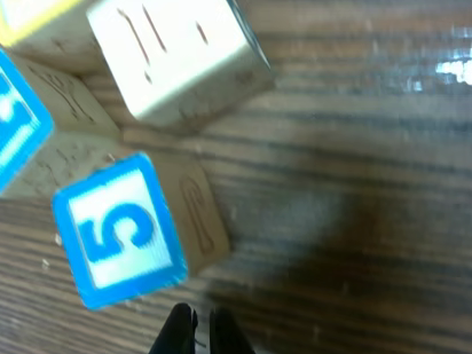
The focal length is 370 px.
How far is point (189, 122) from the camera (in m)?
0.102
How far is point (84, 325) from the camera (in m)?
0.128
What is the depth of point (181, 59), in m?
0.080
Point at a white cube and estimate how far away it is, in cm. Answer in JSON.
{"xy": [183, 54], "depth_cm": 7.9}
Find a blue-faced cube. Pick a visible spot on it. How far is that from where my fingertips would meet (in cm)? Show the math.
Where the fingertips would meet: at (211, 325), depth ~ 9.5 cm
Blue-faced cube: at (138, 218), depth ~ 8.3 cm
Ahead = object depth - fingertip depth = 8.3 - 9.5 = -1.2 cm
Right of the fingertips ~ -1.6 cm
Down from the fingertips ~ -2.8 cm
Straight-line distance = sqrt(ahead**2 + right**2 + down**2) = sqrt((-1.2)**2 + (-1.6)**2 + (-2.8)**2) = 3.4 cm
